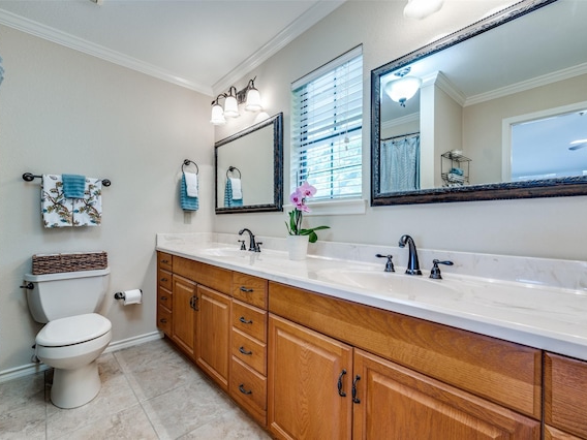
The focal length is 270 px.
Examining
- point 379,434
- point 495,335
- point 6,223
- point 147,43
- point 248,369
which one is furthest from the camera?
point 147,43

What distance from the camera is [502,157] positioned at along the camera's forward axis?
1081 millimetres

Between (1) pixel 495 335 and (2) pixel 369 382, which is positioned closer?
(1) pixel 495 335

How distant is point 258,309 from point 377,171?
3.06 feet

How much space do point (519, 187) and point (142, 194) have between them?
2509mm

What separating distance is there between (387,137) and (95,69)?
231 centimetres

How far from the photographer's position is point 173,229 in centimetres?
249

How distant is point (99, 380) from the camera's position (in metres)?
1.70

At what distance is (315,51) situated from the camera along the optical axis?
1781mm

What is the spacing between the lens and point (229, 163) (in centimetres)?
253

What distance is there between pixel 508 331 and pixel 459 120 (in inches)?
36.3

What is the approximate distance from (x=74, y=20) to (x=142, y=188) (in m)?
1.22

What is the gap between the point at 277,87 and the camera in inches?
80.8

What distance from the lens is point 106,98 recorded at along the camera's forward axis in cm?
214

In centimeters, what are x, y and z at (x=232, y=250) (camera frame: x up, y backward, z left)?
(-25, -217, 50)

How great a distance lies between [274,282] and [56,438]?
1.35 metres

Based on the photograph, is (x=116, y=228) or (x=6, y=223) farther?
(x=116, y=228)

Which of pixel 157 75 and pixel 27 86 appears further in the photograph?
pixel 157 75

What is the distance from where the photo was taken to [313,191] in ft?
5.35

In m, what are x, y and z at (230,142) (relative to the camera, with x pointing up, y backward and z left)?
(0.73, -2.51, 0.59)

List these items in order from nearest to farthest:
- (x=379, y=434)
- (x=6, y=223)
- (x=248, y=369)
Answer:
(x=379, y=434), (x=248, y=369), (x=6, y=223)

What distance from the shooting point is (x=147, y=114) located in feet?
7.65

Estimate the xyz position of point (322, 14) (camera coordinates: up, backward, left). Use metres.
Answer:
(1.30, -1.71, -0.18)
